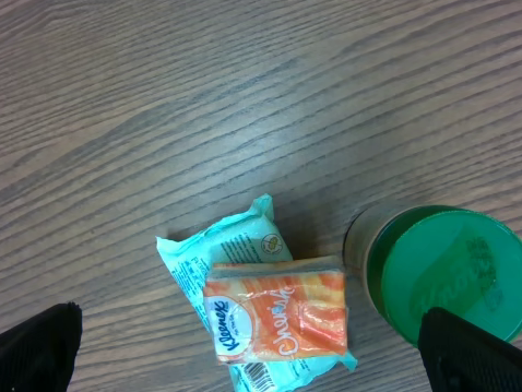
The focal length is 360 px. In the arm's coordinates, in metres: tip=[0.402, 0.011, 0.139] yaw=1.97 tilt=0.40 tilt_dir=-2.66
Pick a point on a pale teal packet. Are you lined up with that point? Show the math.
Pale teal packet: at (241, 239)
Going straight down, the gripper lands at: (260, 248)
Gap right in the picture: about -0.011 m
Gap up in the picture: about 0.006 m
Picture right, in the arm's axes = (cos(yaw), sin(yaw)) = (cos(1.97), sin(1.97)) = (-0.389, 0.921)
Picture up, in the arm's axes = (-sin(yaw), cos(yaw)) = (-0.921, -0.389)
Move = gap right * picture right + gap up * picture up = -0.011 * (-0.389, 0.921) + 0.006 * (-0.921, -0.389) = (-0.001, -0.012) m
Target = tip + move = (0.402, 0.011) + (-0.001, -0.012) = (0.401, -0.001) m
Distance to move = sqrt((-0.001)^2 + (-0.012)^2) = 0.012 m
Lined up (within 0.02 m)? 0.012 < 0.02, so yes
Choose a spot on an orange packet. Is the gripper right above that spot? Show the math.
Orange packet: at (273, 303)
Going straight down, the gripper lands at: (260, 248)
Gap right in the picture: about 0.008 m
Gap up in the picture: about -0.025 m
Picture right, in the arm's axes = (cos(yaw), sin(yaw)) = (cos(1.97), sin(1.97)) = (-0.389, 0.921)
Picture up, in the arm's axes = (-sin(yaw), cos(yaw)) = (-0.921, -0.389)
Move = gap right * picture right + gap up * picture up = 0.008 * (-0.389, 0.921) + (-0.025) * (-0.921, -0.389) = (0.020, 0.017) m
Target = tip + move = (0.402, 0.011) + (0.020, 0.017) = (0.422, 0.028) m
Distance to move = sqrt(0.020^2 + 0.017^2) = 0.026 m
Lined up (within 0.02 m)? 0.026 >= 0.02, so no
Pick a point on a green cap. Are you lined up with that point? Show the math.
Green cap: at (458, 264)
Going straight down, the gripper lands at: (260, 248)
Gap right in the picture: about 0.087 m
Gap up in the picture: about 0.003 m
Picture right, in the arm's axes = (cos(yaw), sin(yaw)) = (cos(1.97), sin(1.97)) = (-0.389, 0.921)
Picture up, in the arm's axes = (-sin(yaw), cos(yaw)) = (-0.921, -0.389)
Move = gap right * picture right + gap up * picture up = 0.087 * (-0.389, 0.921) + 0.003 * (-0.921, -0.389) = (-0.037, 0.079) m
Target = tip + move = (0.402, 0.011) + (-0.037, 0.079) = (0.365, 0.090) m
Distance to move = sqrt((-0.037)^2 + 0.079^2) = 0.087 m
Lined up (within 0.02 m)? 0.087 >= 0.02, so no
